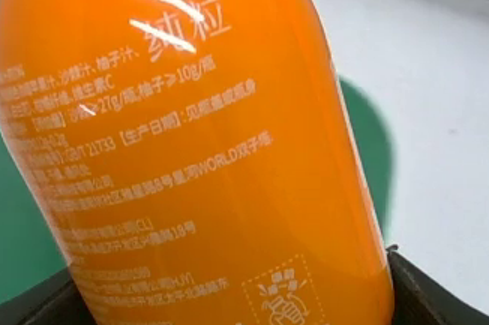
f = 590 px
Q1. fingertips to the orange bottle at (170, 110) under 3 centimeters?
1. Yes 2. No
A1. 2.

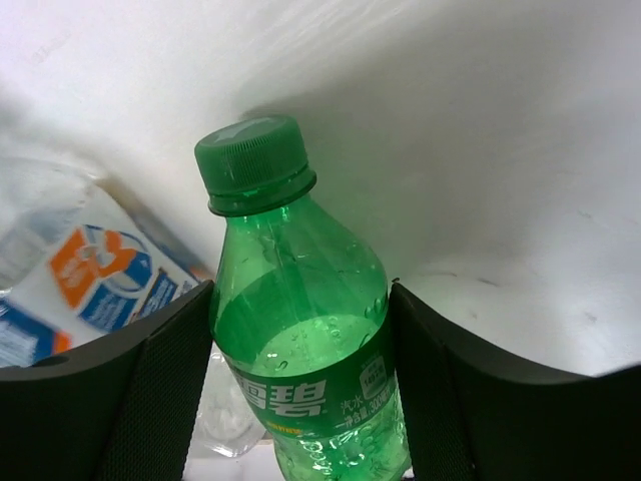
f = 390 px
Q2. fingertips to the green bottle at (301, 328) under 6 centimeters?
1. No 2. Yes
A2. 2.

